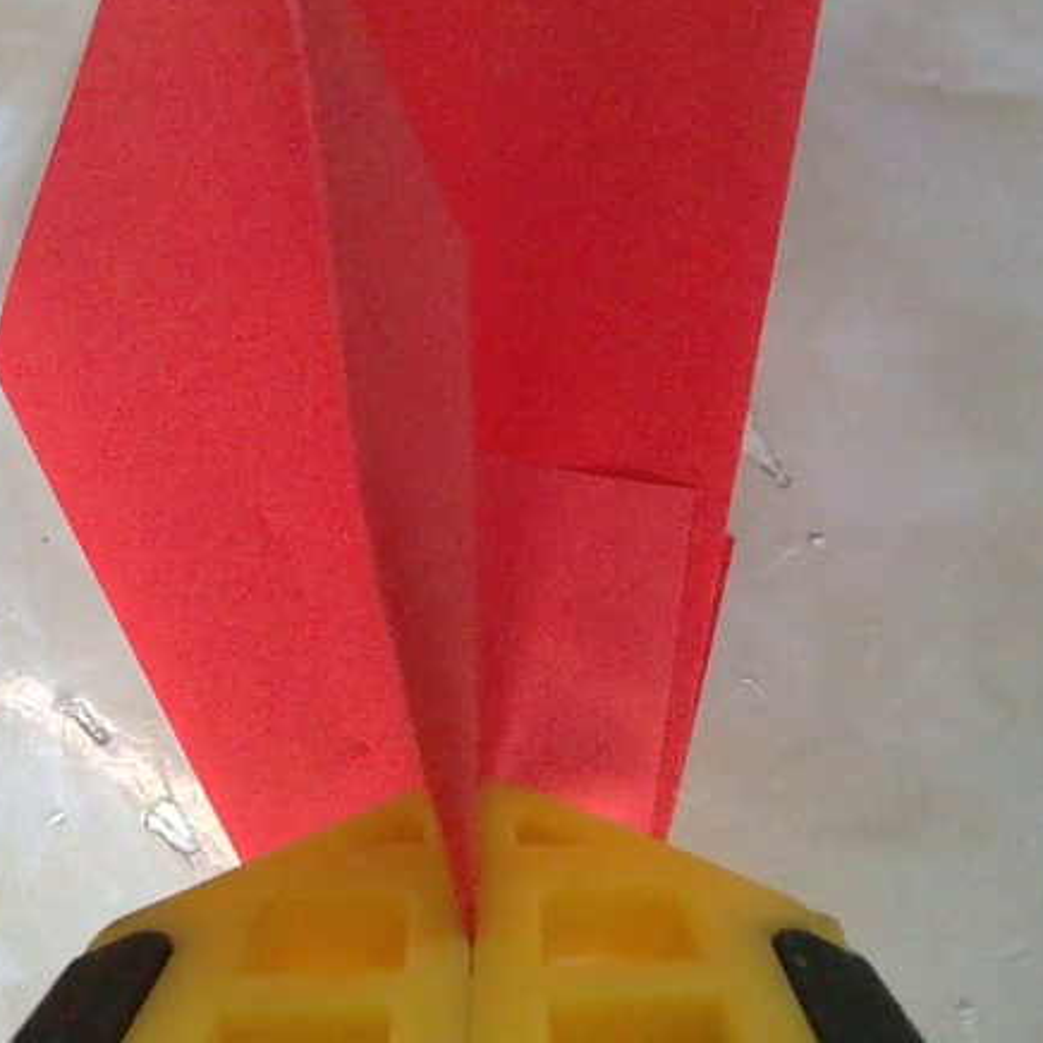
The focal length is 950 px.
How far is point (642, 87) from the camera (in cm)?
11.1
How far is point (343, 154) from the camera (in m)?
0.12
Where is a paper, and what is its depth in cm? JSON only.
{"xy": [379, 331], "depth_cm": 11.3}
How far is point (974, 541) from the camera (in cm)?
10.1
